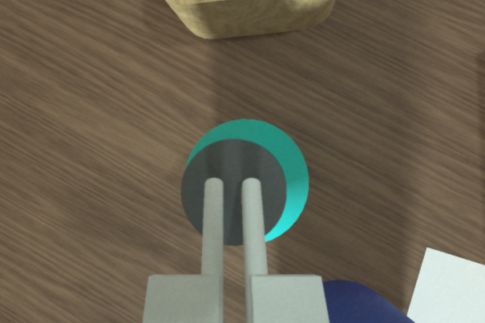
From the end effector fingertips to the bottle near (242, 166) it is 0.7 centimeters.
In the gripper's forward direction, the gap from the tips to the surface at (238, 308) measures 4.4 centimeters.
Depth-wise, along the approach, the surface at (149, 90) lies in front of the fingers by 13.6 centimeters.
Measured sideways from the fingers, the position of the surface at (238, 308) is 0.5 centimeters to the right.
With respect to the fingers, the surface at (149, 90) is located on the left.
